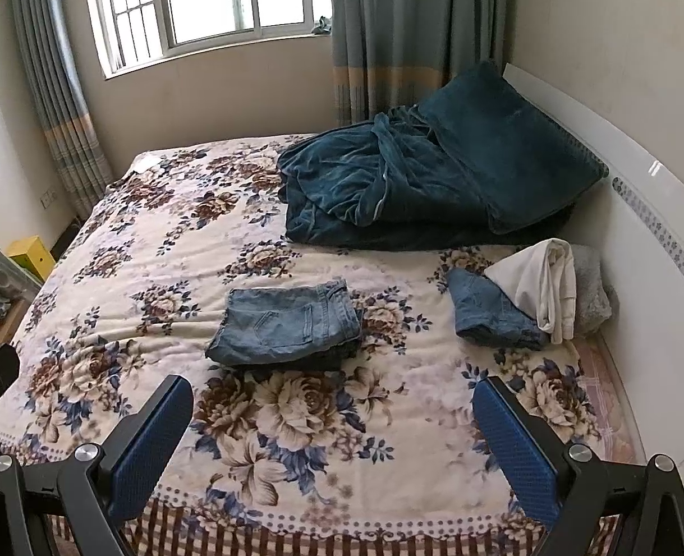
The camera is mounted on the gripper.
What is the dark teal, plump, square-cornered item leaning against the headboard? A pillow or cushion
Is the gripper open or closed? Open
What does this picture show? Two gripper jaws are held over a bed with a floral cover, on which lie folded denim, a few other garments and a dark teal blanket and pillow, near a window with curtains.
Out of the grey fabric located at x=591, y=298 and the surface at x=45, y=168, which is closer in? the grey fabric located at x=591, y=298
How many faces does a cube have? Six
